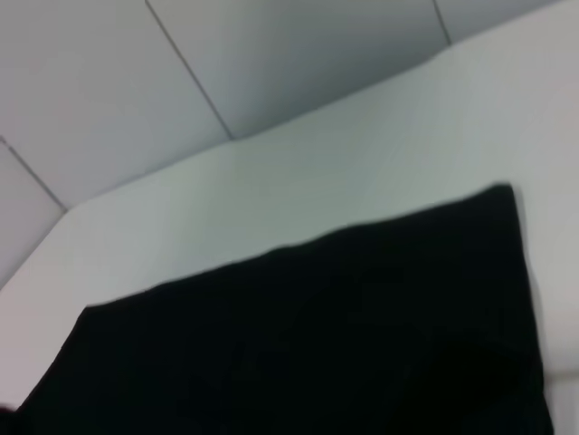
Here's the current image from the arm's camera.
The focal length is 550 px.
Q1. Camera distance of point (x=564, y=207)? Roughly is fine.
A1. Approx. 431 mm

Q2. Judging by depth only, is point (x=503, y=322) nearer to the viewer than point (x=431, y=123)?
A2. Yes

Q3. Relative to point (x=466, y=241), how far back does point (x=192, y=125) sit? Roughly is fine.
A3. Approx. 501 mm

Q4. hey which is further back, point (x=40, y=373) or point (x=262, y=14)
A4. Point (x=262, y=14)

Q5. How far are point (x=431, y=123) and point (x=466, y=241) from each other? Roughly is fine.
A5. Approx. 237 mm

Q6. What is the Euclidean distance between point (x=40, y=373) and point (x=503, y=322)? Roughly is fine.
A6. Approx. 521 mm

